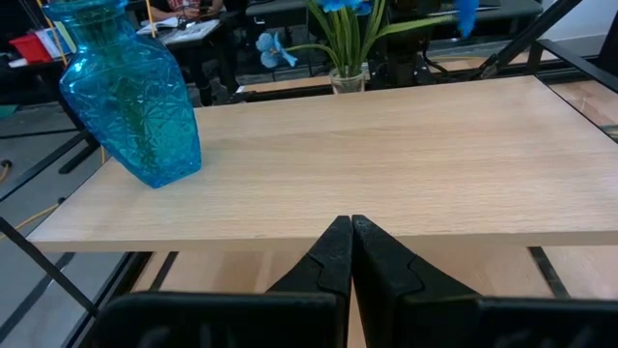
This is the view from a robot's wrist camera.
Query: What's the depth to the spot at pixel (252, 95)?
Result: About 71.7 centimeters from the camera.
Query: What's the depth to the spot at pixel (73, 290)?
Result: About 25.0 centimeters from the camera.
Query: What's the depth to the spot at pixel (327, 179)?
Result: About 22.2 centimeters from the camera.
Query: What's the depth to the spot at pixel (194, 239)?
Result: About 19.4 centimeters from the camera.
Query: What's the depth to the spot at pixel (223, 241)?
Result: About 19.2 centimeters from the camera.
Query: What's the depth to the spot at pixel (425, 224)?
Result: About 17.6 centimeters from the camera.
